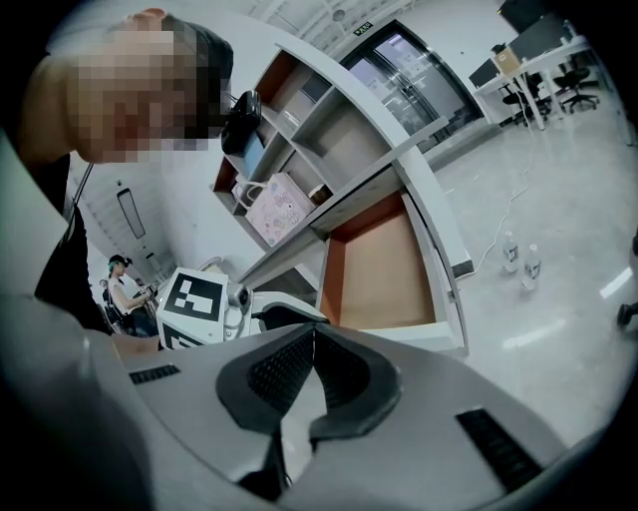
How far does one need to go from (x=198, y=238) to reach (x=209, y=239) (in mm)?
349

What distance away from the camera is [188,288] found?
0.126 m

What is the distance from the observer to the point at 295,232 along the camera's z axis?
29.8 centimetres

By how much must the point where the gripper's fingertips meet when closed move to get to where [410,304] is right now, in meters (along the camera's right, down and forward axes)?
(0.139, 0.023, 0.081)

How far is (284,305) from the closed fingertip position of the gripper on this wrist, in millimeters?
102

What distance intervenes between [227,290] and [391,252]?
0.266 meters

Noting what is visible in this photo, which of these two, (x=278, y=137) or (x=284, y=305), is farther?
(x=278, y=137)

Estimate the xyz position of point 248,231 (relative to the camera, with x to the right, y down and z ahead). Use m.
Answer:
(-0.448, -0.135, 0.915)

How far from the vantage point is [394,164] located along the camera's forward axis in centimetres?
19.0

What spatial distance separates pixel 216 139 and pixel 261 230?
0.704 m

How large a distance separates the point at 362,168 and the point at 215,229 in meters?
1.445

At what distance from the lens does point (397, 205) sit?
272mm

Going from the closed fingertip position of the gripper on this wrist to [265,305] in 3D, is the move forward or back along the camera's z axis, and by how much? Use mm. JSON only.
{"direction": "forward", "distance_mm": 82}

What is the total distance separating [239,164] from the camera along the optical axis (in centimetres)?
67.4

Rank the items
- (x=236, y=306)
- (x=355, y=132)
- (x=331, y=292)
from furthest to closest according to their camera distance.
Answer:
(x=355, y=132) > (x=331, y=292) > (x=236, y=306)

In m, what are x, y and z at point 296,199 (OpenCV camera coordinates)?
(-0.098, -0.244, 0.667)

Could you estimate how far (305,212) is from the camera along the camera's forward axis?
26.56 inches

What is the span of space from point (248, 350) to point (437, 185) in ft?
2.285

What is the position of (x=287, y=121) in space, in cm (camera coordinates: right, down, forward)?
(-13.2, -57.1, 52.6)

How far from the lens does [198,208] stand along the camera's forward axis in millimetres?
1271

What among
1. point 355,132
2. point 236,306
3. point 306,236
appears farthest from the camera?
point 355,132

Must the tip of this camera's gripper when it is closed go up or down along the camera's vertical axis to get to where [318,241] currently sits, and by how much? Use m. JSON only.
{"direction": "up", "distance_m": 0.078}

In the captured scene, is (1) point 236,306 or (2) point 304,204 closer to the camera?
(1) point 236,306

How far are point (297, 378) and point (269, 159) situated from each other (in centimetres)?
78.4

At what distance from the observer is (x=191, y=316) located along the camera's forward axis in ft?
0.351

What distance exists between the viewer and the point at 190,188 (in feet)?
3.782

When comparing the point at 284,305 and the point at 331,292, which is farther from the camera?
the point at 331,292
